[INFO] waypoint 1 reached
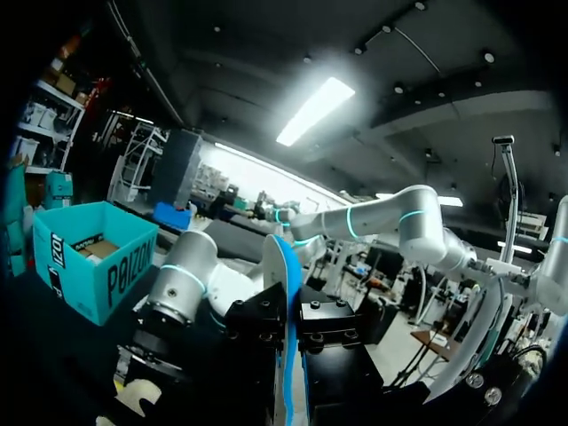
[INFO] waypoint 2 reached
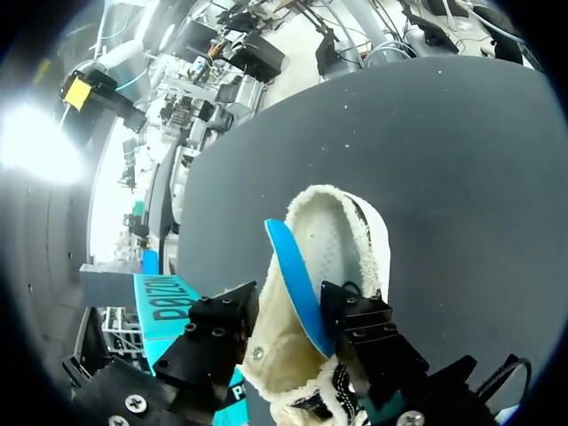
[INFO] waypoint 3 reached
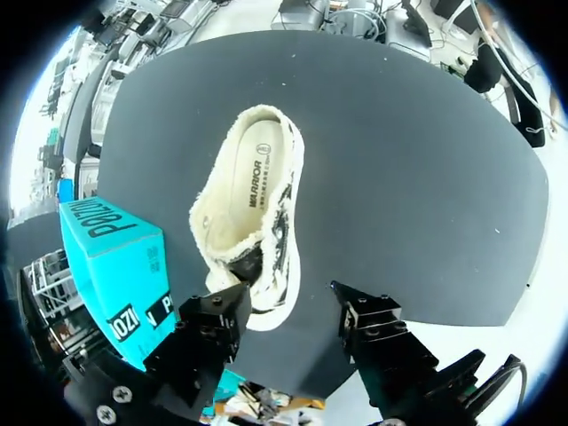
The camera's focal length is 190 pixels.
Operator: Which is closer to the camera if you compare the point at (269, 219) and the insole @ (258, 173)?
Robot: point at (269, 219)
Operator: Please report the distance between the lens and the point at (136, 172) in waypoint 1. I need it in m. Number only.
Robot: 3.88
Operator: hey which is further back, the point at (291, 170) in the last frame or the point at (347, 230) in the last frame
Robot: point at (347, 230) in the last frame
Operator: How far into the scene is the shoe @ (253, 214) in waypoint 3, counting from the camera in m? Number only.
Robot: 0.20
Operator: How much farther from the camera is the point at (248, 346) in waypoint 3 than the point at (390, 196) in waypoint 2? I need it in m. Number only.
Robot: 0.14
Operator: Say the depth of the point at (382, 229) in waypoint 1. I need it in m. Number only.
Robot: 0.47
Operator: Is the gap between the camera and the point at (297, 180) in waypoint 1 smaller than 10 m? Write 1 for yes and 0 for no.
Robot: 1
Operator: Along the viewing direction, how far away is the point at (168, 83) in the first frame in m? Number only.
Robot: 2.63
